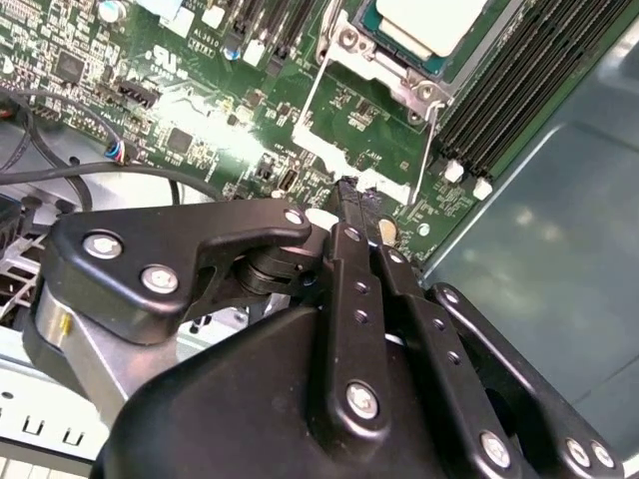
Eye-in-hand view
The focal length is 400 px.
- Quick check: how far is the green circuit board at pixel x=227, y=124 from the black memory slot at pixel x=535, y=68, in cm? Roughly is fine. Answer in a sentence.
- The real-world distance between the green circuit board at pixel x=227, y=124 and the black memory slot at pixel x=535, y=68 is approximately 16 centimeters.
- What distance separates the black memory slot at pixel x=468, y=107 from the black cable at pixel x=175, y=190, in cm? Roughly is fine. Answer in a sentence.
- The 3D distance between the black memory slot at pixel x=468, y=107 and the black cable at pixel x=175, y=190 comes to 16 centimeters.
